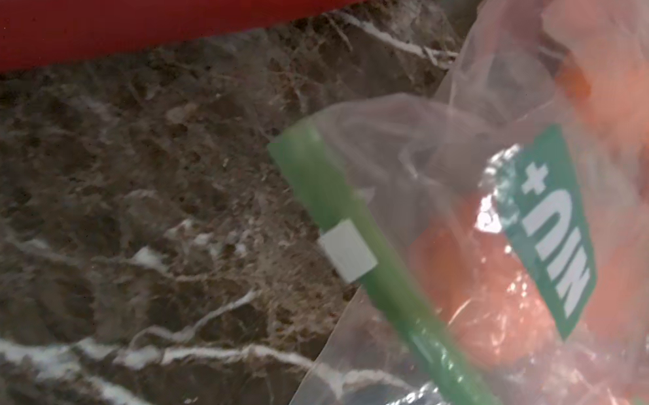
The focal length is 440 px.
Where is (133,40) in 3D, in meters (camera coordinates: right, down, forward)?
(-0.065, -0.053, 0.168)

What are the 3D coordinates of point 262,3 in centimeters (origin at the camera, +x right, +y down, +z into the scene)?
(-2.2, -7.3, 17.9)

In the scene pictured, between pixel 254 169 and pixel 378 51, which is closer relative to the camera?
pixel 254 169

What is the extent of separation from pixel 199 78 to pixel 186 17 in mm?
30

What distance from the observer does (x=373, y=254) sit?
111mm

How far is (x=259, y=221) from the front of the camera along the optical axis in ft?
0.63

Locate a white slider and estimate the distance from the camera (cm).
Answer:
(348,250), 11.2 cm

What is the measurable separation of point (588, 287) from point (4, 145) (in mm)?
200

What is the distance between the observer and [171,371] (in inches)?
6.82

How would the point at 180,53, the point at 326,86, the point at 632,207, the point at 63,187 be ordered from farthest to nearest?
1. the point at 326,86
2. the point at 180,53
3. the point at 63,187
4. the point at 632,207

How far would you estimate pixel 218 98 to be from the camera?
196mm

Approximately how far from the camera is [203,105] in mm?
193

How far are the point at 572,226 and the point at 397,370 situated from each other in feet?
0.36

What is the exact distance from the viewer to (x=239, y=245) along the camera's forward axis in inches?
7.42

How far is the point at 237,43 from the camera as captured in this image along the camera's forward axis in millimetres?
202

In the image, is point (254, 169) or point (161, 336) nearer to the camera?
point (161, 336)

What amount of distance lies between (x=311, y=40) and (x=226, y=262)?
105mm

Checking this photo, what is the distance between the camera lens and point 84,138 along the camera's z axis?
0.18m
